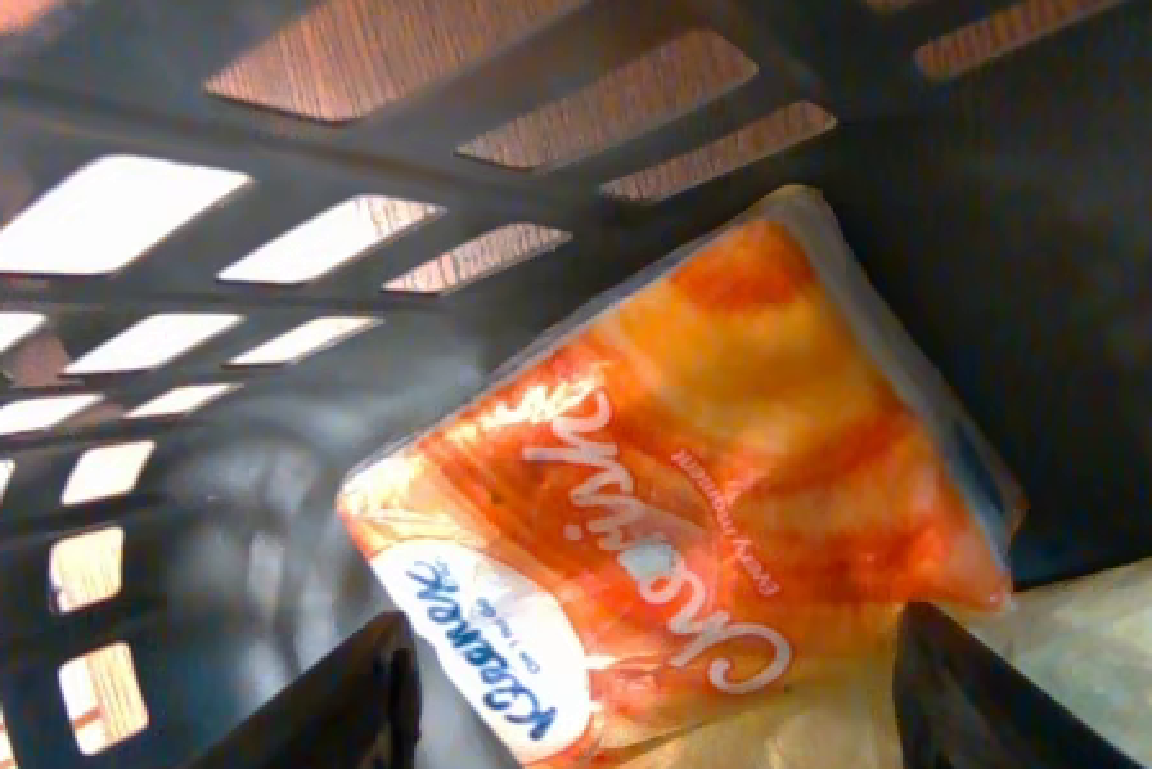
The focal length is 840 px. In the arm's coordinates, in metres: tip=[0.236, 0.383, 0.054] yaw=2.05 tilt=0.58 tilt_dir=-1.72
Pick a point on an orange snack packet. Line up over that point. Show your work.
Orange snack packet: pixel (713, 510)
Spot straight below the gripper: (664, 642)
Error right in the picture ≈ 0.005 m
Error up in the picture ≈ 0.016 m
Picture right, in the arm's axes = (cos(yaw), sin(yaw)) = (cos(2.05), sin(2.05)) = (-0.461, 0.887)
Picture up, in the arm's axes = (-sin(yaw), cos(yaw)) = (-0.887, -0.461)
Move = error right × picture right + error up × picture up = 0.005 × (-0.461, 0.887) + 0.016 × (-0.887, -0.461) = (-0.016, -0.003) m
Goal = tip + move = (0.236, 0.383) + (-0.016, -0.003) = (0.220, 0.380) m
Length of the move = √((-0.016)² + (-0.003)²) = 0.016 m
Lined up already (within 0.02 m)? 0.016 < 0.02, so yes
